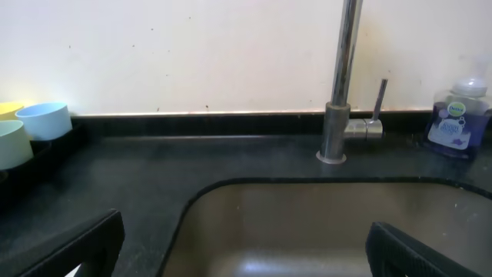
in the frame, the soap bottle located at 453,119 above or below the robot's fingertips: Above.
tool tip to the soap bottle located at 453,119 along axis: 294 millimetres.
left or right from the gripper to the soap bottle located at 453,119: Right.
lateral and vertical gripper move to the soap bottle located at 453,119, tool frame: Right by 320 millimetres, then down by 79 millimetres.
